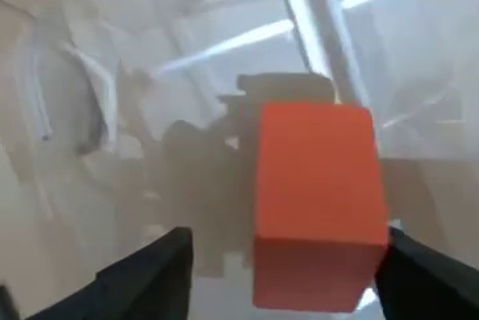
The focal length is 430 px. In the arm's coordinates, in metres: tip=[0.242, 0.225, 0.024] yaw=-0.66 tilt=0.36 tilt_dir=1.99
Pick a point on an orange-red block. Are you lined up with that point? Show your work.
Orange-red block: pixel (320, 213)
Spot straight below the gripper: (291, 241)
Error right in the picture ≈ 0.009 m
Error up in the picture ≈ 0.012 m
Picture right, in the arm's axes = (cos(yaw), sin(yaw)) = (cos(-0.66), sin(-0.66)) = (0.790, -0.613)
Picture up, in the arm's axes = (-sin(yaw), cos(yaw)) = (0.613, 0.790)
Move = error right × picture right + error up × picture up = 0.009 × (0.790, -0.613) + 0.012 × (0.613, 0.790) = (0.014, 0.004) m
Goal = tip + move = (0.242, 0.225) + (0.014, 0.004) = (0.256, 0.229) m
Distance to move = √(0.014² + 0.004²) = 0.015 m
Lined up (within 0.02 m)? 0.015 < 0.02, so yes
